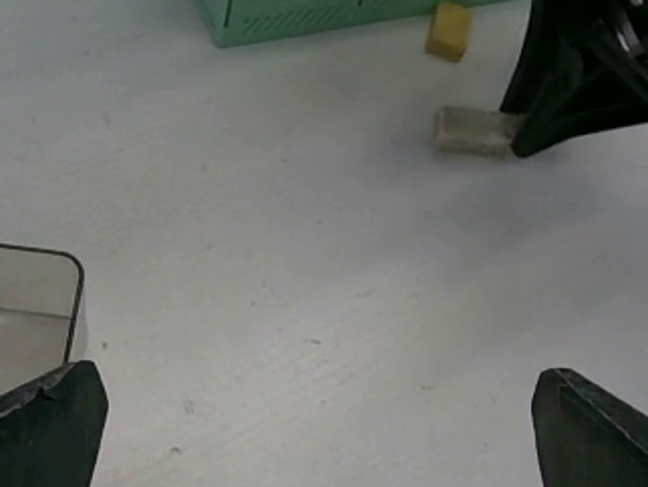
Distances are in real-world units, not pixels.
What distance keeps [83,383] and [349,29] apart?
0.36 metres

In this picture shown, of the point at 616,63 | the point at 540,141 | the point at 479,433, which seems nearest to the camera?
the point at 616,63

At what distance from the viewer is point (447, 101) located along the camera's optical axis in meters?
0.45

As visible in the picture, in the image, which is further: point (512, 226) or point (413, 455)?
point (512, 226)

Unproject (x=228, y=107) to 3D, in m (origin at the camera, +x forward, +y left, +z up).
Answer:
(0.416, 0.049, 0.070)

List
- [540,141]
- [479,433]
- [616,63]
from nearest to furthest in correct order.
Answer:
[616,63]
[479,433]
[540,141]

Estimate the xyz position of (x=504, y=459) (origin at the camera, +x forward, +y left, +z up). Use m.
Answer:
(0.361, -0.084, -0.101)

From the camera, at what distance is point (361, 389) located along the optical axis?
0.36 m

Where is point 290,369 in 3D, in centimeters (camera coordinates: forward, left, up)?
(35.8, 1.5, -5.7)

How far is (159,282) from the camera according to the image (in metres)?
0.36

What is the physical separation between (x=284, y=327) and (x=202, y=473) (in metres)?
0.08

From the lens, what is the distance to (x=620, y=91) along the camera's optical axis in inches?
14.79

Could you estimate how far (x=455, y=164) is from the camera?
43.6cm

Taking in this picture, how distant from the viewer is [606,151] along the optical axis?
1.532 feet

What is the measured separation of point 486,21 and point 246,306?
9.80 inches

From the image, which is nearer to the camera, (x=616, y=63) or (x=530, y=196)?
(x=616, y=63)

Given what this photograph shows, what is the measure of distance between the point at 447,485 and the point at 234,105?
0.22 meters

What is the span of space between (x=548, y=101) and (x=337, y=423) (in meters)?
0.18

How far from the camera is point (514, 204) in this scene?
1.418 ft

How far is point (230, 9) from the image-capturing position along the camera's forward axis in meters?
0.41

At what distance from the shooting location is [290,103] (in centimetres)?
42.7

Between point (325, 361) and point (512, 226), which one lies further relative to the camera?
point (512, 226)

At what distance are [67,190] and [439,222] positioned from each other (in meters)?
0.18
